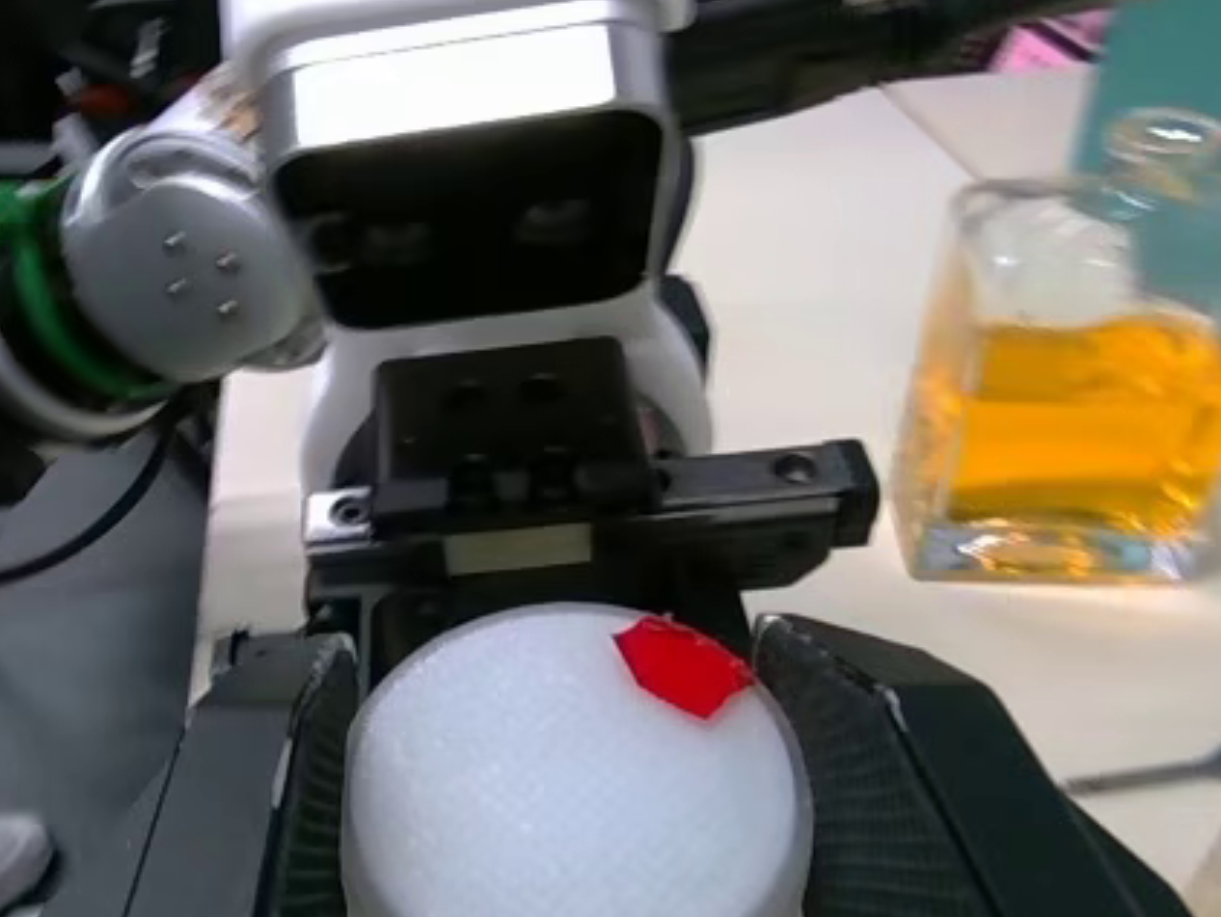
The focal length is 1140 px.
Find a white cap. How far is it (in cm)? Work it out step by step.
Location: (577, 854)
Endpoints: (345, 873), (805, 873)
Span in pixels = 805 - 345 = 460 px
Actual span ≈ 3.4 cm
Distance from the camera = focal length * actual span / span in pixels = 1140 * 3.4 / 460 = 8.4 cm
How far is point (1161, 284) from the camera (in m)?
0.306
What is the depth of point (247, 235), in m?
0.237
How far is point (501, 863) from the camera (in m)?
0.082
